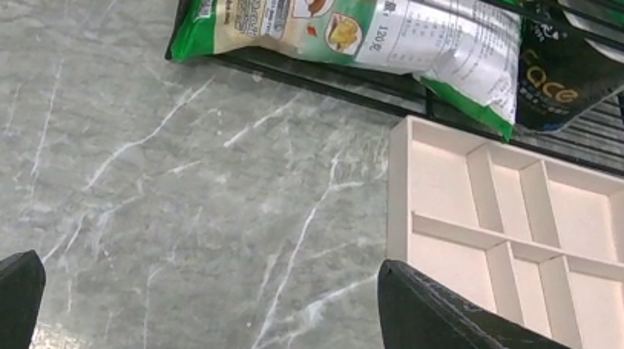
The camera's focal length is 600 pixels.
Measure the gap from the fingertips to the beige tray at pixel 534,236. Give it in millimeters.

About 415mm.

